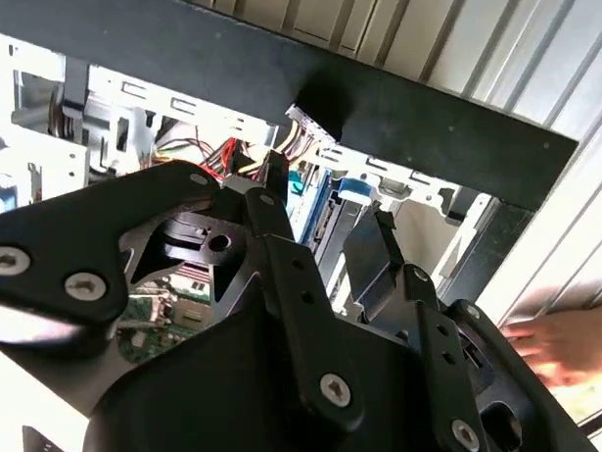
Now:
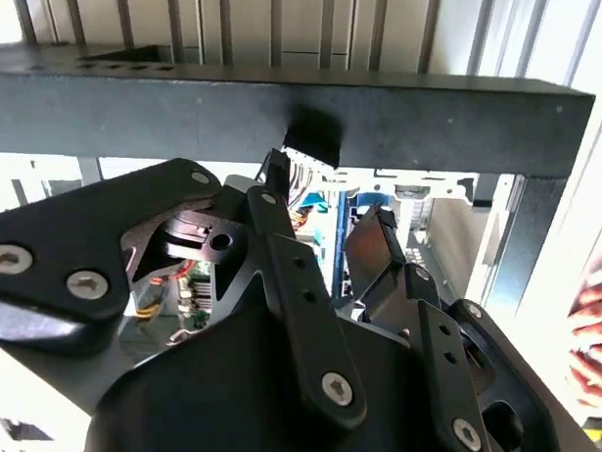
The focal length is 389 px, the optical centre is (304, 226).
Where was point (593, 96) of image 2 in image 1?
[577, 143]
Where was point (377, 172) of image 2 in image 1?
[370, 159]
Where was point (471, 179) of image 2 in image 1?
[452, 191]
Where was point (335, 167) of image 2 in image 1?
[336, 140]
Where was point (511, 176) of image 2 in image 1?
[487, 198]
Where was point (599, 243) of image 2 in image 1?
[528, 287]
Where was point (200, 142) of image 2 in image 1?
[206, 81]
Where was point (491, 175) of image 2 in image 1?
[473, 191]
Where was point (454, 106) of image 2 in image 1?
[459, 116]
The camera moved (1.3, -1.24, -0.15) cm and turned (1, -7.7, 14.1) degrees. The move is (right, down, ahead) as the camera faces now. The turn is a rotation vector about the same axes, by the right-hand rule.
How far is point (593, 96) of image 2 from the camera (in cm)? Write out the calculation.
Match in image 1: (577, 143)
Lens distortion: small
With the camera's turn undone = (577, 143) rotated by (-1, 7.7, -14.1) degrees = (629, 64)
Parallax in x = 629 - 593 = 36 px
Pixels from centre = 629 - 304 = 325 px
Depth = (focal length × move right - pixels from centre × move ahead) / parallax = (389 × 1.3 - 325 × (-0.15)) / 36 = (505.7 - (-48.75)) / 36 = 554.45 / 36 = 15.4 cm
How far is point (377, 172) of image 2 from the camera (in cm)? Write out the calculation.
Match in image 1: (370, 159)
Lens distortion: small
With the camera's turn undone = (370, 159) rotated by (-1, 7.7, -14.1) degrees = (406, 143)
Parallax in x = 406 - 377 = 29 px
Pixels from centre = 406 - 304 = 102 px
Depth = (focal length × move right - pixels from centre × move ahead) / parallax = (389 × 1.3 - 102 × (-0.15)) / 29 = (505.7 - (-15.3)) / 29 = 521 / 29 = 18.0 cm
